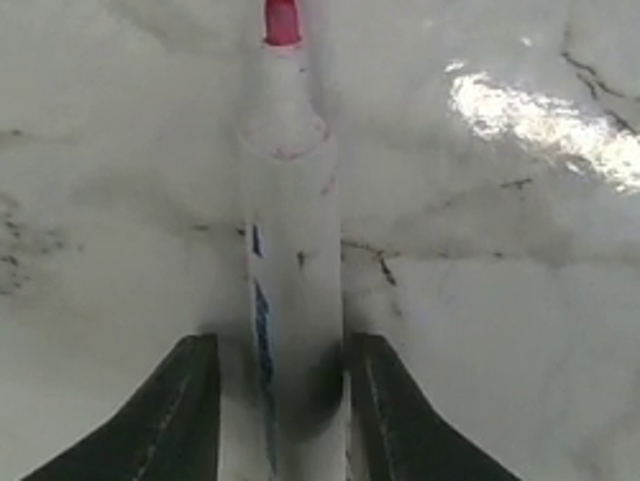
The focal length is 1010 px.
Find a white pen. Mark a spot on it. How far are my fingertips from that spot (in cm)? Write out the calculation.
Where the fingertips would meet: at (285, 361), depth ≈ 14.9 cm
White pen: at (288, 147), depth ≈ 13.1 cm
Forward = object depth - fingertip depth = 13.1 - 14.9 = -1.8 cm
Right of the fingertips ≈ 0.1 cm
Down from the fingertips ≈ -3.0 cm
Distance = √(forward² + right² + down²) = √((-1.8)² + 0.1² + (-3.0)²) = 3.5 cm
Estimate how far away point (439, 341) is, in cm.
15.1
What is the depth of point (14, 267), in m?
0.14
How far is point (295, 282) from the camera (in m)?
0.14
